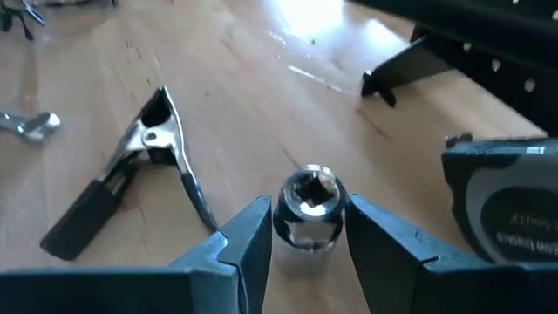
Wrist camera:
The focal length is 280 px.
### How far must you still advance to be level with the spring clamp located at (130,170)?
1.8 in

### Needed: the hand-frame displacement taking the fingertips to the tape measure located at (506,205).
2.7 in to the right, 0.2 in up and 0.3 in back

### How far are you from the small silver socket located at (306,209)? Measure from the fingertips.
0.7 in

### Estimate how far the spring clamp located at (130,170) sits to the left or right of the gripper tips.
3.8 in to the left

